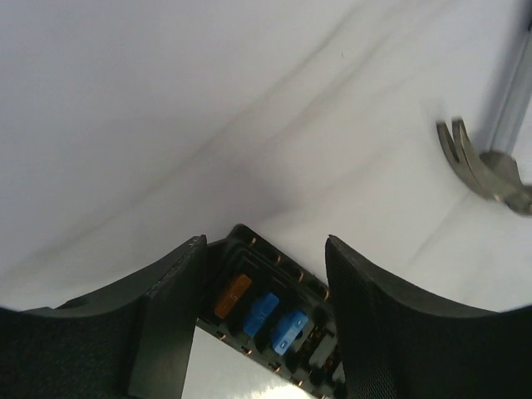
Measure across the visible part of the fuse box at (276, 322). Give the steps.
Real size: about 4.9 cm
Opposite edges: (252, 360), (309, 273)
Apparent size = sqrt((309 - 252)^2 + (360 - 273)^2) = 104 px
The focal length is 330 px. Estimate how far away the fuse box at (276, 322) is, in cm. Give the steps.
Distance = focal length * real size / apparent size = 330 * 4.9 / 104 = 15.5 cm
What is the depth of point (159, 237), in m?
0.15
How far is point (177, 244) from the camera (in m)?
0.15
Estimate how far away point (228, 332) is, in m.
0.15
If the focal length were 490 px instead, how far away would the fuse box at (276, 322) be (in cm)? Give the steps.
Distance = focal length * real size / apparent size = 490 * 4.9 / 104 = 23.1 cm
